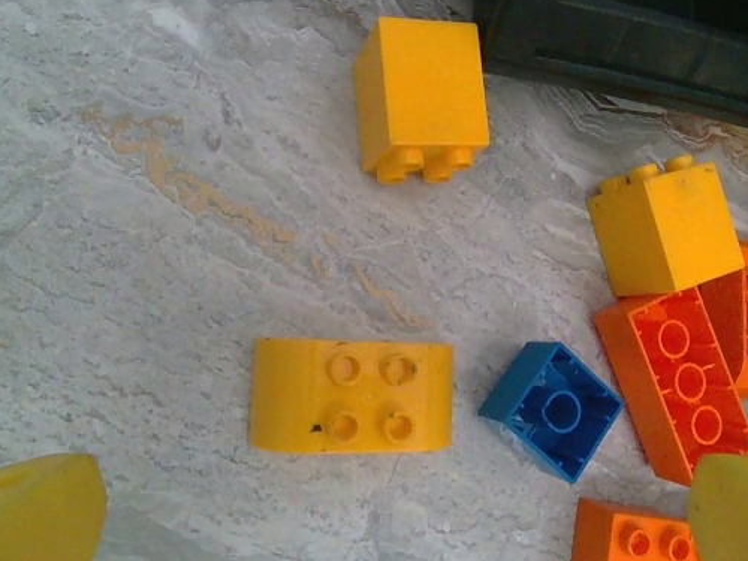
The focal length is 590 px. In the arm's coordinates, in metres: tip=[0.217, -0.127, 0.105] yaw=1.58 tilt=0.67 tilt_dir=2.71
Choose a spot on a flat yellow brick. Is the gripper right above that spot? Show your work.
Flat yellow brick: at (350, 392)
Spot straight below the gripper: (310, 433)
Error right in the image ≈ 0.011 m
Error up in the image ≈ 0.011 m
Image right, in the arm's axes = (cos(yaw), sin(yaw)) = (cos(1.58), sin(1.58)) = (-0.009, 1.000)
Image up, in the arm's axes = (-sin(yaw), cos(yaw)) = (-1.000, -0.009)
Move = error right * image right + error up * image up = 0.011 * (-0.009, 1.000) + 0.011 * (-1.000, -0.009) = (-0.011, 0.011) m
New position = tip + move = (0.217, -0.127) + (-0.011, 0.011) = (0.206, -0.116) m
Length of the move = sqrt((-0.011)^2 + 0.011^2) = 0.016 m
Lined up (within 0.02 m)? 0.016 < 0.02, so yes
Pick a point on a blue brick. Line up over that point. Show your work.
Blue brick: at (551, 409)
Spot straight below the gripper: (310, 433)
Error right in the image ≈ 0.079 m
Error up in the image ≈ 0.004 m
Image right, in the arm's axes = (cos(yaw), sin(yaw)) = (cos(1.58), sin(1.58)) = (-0.009, 1.000)
Image up, in the arm's axes = (-sin(yaw), cos(yaw)) = (-1.000, -0.009)
Move = error right * image right + error up * image up = 0.079 * (-0.009, 1.000) + 0.004 * (-1.000, -0.009) = (-0.005, 0.079) m
New position = tip + move = (0.217, -0.127) + (-0.005, 0.079) = (0.212, -0.048) m
Length of the move = sqrt((-0.005)^2 + 0.079^2) = 0.079 m
Already lined up (within 0.02 m)? 0.079 >= 0.02, so no
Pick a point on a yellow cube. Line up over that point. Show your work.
Yellow cube: at (421, 97)
Spot straight below the gripper: (310, 433)
Error right in the image ≈ 0.027 m
Error up in the image ≈ 0.095 m
Image right, in the arm's axes = (cos(yaw), sin(yaw)) = (cos(1.58), sin(1.58)) = (-0.009, 1.000)
Image up, in the arm's axes = (-sin(yaw), cos(yaw)) = (-1.000, -0.009)
Move = error right * image right + error up * image up = 0.027 * (-0.009, 1.000) + 0.095 * (-1.000, -0.009) = (-0.095, 0.026) m
New position = tip + move = (0.217, -0.127) + (-0.095, 0.026) = (0.122, -0.101) m
Length of the move = sqrt((-0.095)^2 + 0.026^2) = 0.098 m
Already lined up (within 0.02 m)? 0.098 >= 0.02, so no
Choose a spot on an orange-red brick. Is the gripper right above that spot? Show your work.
Orange-red brick: at (676, 383)
Spot straight below the gripper: (310, 433)
Error right in the image ≈ 0.124 m
Error up in the image ≈ 0.012 m
Image right, in the arm's axes = (cos(yaw), sin(yaw)) = (cos(1.58), sin(1.58)) = (-0.009, 1.000)
Image up, in the arm's axes = (-sin(yaw), cos(yaw)) = (-1.000, -0.009)
Move = error right * image right + error up * image up = 0.124 * (-0.009, 1.000) + 0.012 * (-1.000, -0.009) = (-0.013, 0.124) m
New position = tip + move = (0.217, -0.127) + (-0.013, 0.124) = (0.204, -0.003) m
Length of the move = sqrt((-0.013)^2 + 0.124^2) = 0.125 m
Lined up (within 0.02 m)? 0.125 >= 0.02, so no
